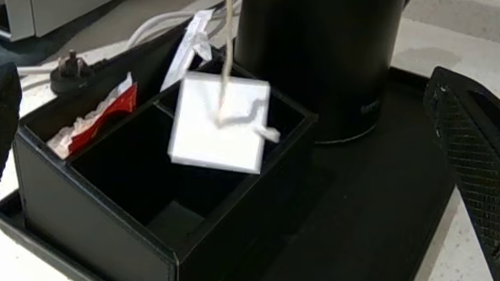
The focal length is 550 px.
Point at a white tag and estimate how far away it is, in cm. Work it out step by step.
Position in the image: (210, 144)
Edges: (175, 116), (265, 128)
Apparent span = sqrt((265 - 175)**2 + (128 - 116)**2) = 91 px
Actual span ~ 5.4 cm
Depth = focal length * actual span / apparent span = 550 * 5.4 / 91 = 32.6 cm
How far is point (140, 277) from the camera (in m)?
0.29
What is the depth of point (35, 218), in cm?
33.9
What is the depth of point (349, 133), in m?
0.43
